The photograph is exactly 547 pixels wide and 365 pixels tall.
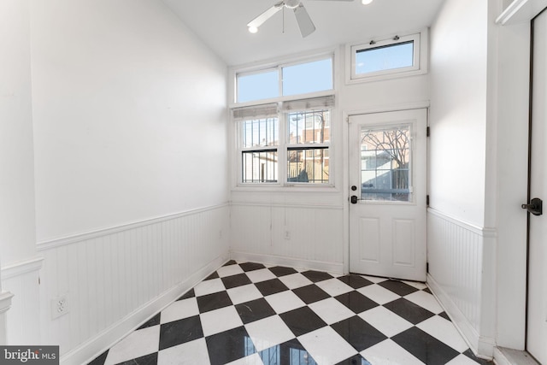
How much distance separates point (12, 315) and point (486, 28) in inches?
129

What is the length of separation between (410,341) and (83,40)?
3.19 meters

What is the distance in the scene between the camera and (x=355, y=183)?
112 inches

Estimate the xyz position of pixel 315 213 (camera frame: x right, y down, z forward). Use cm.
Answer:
(57, 41, 301)

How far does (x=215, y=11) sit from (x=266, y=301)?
9.76 ft

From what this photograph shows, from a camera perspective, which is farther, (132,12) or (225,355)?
(132,12)

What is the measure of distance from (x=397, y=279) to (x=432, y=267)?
0.43m

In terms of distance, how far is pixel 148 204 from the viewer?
80.4 inches

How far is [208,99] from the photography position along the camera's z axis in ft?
9.55

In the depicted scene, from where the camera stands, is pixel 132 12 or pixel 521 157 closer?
pixel 521 157

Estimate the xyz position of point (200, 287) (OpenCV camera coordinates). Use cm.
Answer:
(-84, 120, 257)

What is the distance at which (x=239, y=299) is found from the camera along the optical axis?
230 cm

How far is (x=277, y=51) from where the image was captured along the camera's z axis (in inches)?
119

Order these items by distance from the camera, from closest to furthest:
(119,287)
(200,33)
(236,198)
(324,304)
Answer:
(119,287) < (324,304) < (200,33) < (236,198)

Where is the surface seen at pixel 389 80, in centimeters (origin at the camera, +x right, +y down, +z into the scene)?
(138, -121, 268)

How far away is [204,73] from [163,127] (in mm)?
1065

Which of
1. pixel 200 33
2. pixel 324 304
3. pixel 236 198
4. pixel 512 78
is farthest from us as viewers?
pixel 236 198

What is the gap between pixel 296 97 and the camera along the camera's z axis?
301cm

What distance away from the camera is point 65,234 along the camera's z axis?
4.71 feet

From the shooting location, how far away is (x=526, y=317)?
1488 mm

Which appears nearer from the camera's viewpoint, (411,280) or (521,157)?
(521,157)

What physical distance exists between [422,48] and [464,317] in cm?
272

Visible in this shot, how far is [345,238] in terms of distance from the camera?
2.88m
